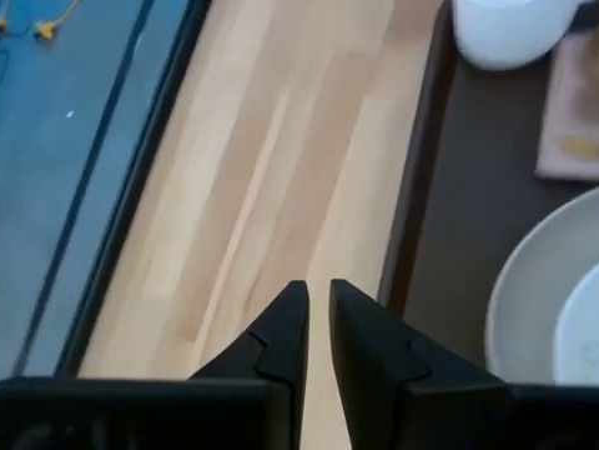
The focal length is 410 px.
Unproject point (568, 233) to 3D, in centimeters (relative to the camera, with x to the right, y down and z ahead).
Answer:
(19.3, 0.6, 30.3)

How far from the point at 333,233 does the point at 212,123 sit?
0.663 feet

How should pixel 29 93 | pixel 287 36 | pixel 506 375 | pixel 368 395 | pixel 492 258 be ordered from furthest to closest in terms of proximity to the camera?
pixel 29 93 → pixel 287 36 → pixel 492 258 → pixel 506 375 → pixel 368 395

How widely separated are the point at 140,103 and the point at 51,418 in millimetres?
1926

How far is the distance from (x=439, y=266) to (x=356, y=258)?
0.234ft

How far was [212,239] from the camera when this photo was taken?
17.10 inches

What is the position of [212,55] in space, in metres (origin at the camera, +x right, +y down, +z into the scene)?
(-0.107, -0.208, 0.490)

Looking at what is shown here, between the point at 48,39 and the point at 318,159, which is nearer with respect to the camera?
the point at 318,159

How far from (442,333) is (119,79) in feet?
6.382

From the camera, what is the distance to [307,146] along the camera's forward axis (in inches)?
16.37

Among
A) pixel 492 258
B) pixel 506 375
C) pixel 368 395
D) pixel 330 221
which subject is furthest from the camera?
pixel 330 221

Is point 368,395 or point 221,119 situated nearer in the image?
point 368,395

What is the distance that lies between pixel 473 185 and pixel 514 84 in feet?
0.304

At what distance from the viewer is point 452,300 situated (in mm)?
333

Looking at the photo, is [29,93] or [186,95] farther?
[29,93]

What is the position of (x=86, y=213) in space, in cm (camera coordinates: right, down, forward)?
(-94.8, -5.3, 172.7)

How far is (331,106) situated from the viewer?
1.364 feet

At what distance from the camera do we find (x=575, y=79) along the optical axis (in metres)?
0.327

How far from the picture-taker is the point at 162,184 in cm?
47.6

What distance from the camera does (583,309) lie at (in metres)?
0.277

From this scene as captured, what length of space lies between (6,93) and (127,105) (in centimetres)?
100.9

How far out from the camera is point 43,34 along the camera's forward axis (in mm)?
2112

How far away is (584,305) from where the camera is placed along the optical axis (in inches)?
10.92
